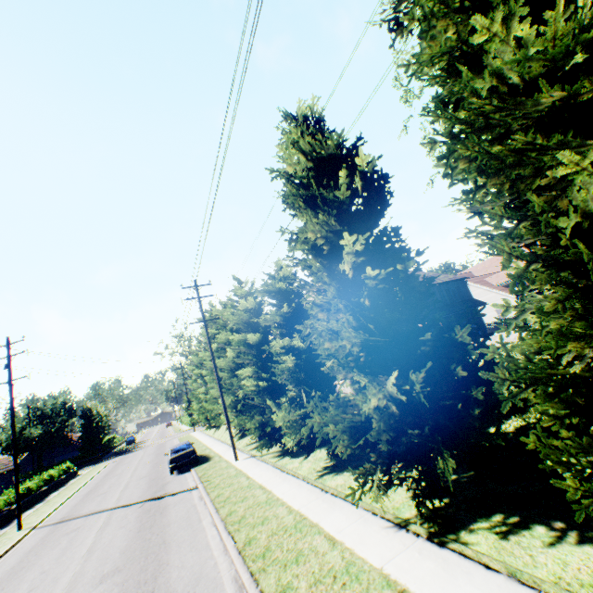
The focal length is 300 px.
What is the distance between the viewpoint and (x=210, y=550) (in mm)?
8383

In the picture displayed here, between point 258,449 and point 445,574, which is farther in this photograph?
point 258,449

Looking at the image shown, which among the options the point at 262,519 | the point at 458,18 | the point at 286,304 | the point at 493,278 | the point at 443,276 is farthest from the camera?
the point at 493,278

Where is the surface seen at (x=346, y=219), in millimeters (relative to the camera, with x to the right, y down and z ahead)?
(1482, -2271, 8703)

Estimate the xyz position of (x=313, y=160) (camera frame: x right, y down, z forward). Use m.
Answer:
(0.51, -4.05, 8.85)

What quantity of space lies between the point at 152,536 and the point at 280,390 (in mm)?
8635

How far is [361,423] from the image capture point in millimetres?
7922

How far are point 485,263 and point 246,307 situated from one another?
5133cm

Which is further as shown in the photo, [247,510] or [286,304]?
[286,304]

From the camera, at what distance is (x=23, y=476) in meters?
48.6

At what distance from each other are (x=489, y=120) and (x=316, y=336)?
6482 mm

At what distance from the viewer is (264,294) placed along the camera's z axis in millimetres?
13633

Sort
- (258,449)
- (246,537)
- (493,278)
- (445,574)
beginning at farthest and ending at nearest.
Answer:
(493,278) > (258,449) > (246,537) > (445,574)

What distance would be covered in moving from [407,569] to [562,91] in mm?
7745

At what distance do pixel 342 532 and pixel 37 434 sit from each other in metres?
63.0

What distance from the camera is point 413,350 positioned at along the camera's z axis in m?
7.12

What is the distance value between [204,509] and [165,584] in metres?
4.61

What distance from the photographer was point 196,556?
8.31 meters

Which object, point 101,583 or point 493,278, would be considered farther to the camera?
point 493,278

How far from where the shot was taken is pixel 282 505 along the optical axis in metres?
9.59

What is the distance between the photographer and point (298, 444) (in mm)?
11852

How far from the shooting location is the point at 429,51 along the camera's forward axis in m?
4.77

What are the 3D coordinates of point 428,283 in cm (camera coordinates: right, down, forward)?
(324, -33, 729)
